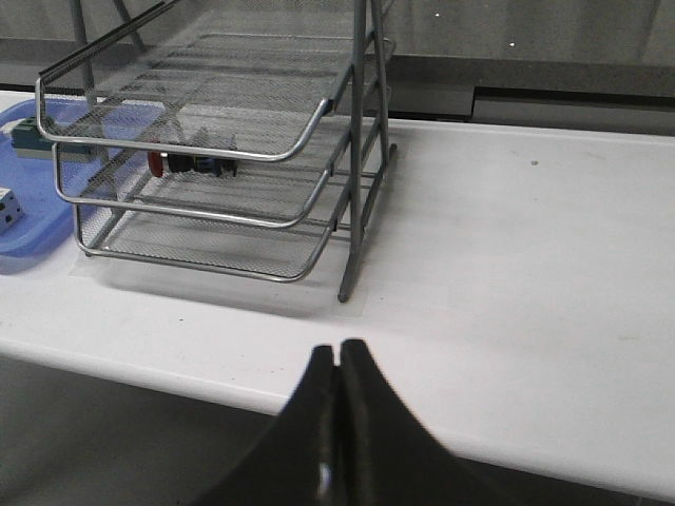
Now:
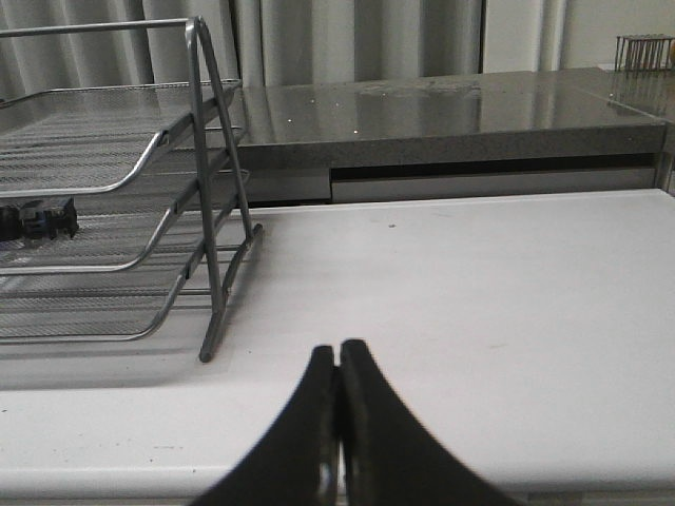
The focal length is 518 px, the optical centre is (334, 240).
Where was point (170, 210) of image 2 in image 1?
[326, 172]
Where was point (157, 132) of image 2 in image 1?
[321, 96]
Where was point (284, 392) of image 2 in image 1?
[412, 349]
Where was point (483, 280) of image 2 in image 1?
[627, 253]
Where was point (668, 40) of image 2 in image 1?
out of view
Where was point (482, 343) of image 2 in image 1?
[613, 331]
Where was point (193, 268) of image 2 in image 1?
[339, 217]
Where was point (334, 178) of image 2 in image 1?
[478, 95]
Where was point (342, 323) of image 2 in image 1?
[472, 281]
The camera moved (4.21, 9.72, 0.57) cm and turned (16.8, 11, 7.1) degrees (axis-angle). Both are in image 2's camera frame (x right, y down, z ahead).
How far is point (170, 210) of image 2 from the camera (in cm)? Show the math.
Match in image 1: (326, 172)
Lens distortion: small
Corrected for the turn = (326, 172) rotated by (-16.8, -11, -7.1) degrees = (225, 333)
Shift in y = 333 - 210 = 123 px
Pixels from centre = 333 - 240 = 93 px
Depth = (focal length · move down - pixels from centre · move ahead) / shift = (518 · 9.72 - 93 · 0.57) / 123 = (5034.96 - 53.01) / 123 = 4981.95 / 123 = 40.5 cm
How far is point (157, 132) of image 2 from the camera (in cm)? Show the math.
Match in image 1: (321, 96)
Lens distortion: small
Corrected for the turn = (321, 96) rotated by (-16.8, -11, -7.1) degrees = (213, 259)
Shift in y = 259 - 132 = 127 px
Pixels from centre = 259 - 240 = 19 px
Depth = (focal length · move down - pixels from centre · move ahead) / shift = (518 · 9.72 - 19 · 0.57) / 127 = (5034.96 - 10.83) / 127 = 5024.13 / 127 = 39.6 cm
